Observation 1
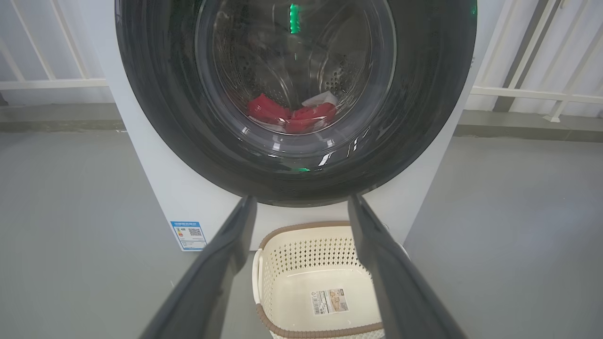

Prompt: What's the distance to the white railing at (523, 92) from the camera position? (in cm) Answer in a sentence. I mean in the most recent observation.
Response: The depth at the white railing at (523, 92) is 117.0 centimeters.

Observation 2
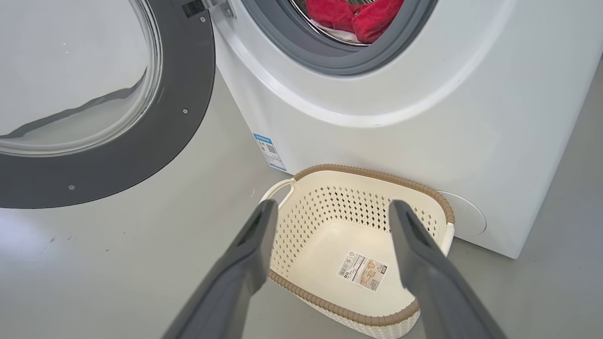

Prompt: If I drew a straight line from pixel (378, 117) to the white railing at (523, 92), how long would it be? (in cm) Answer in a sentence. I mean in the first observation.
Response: The white railing at (523, 92) lies at a distance from pixel (378, 117) of about 135.3 centimeters.

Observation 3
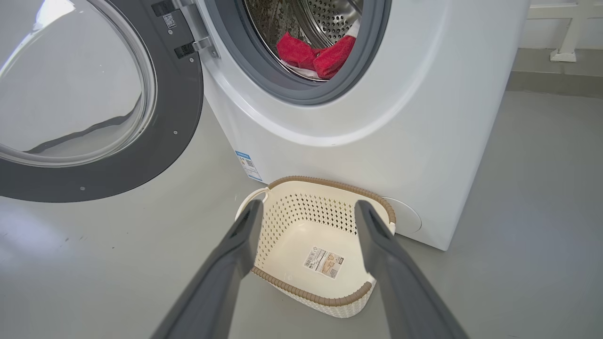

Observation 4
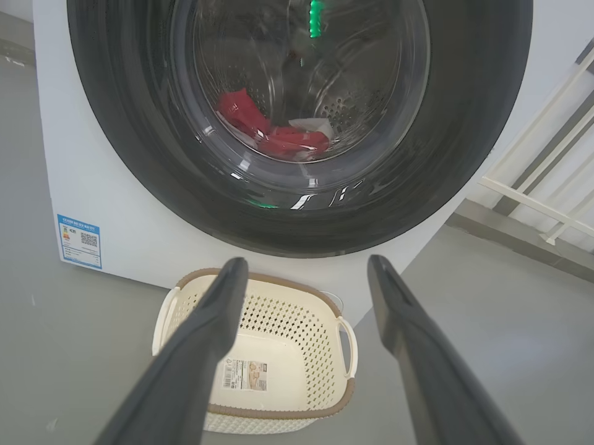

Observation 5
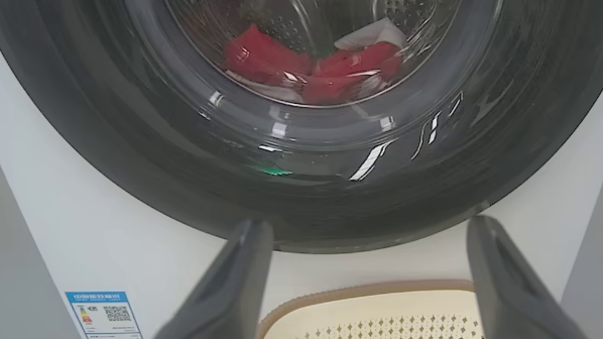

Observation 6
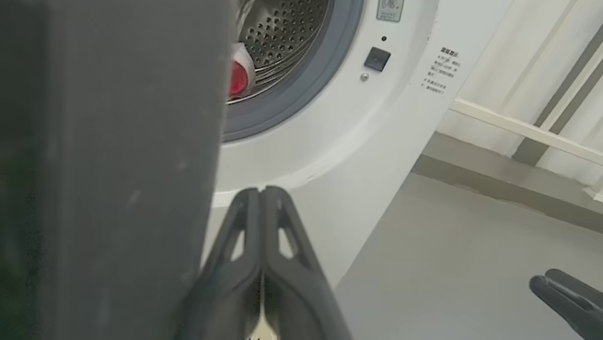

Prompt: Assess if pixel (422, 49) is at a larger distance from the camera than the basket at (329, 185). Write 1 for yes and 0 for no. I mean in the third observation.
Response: 0

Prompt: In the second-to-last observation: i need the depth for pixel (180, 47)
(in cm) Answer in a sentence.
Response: Pixel (180, 47) is at a depth of 46.5 centimeters.

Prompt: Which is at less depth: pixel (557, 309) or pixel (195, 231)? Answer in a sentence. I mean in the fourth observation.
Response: Out of pixel (557, 309) and pixel (195, 231), closest to the camera is pixel (195, 231).

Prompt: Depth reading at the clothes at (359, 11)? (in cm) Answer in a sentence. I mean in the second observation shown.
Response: Along the camera's viewing axis, the clothes at (359, 11) are 41.9 centimeters out.

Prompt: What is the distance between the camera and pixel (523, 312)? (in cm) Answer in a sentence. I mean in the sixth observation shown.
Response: The distance between the lens and pixel (523, 312) is 106.0 centimeters.

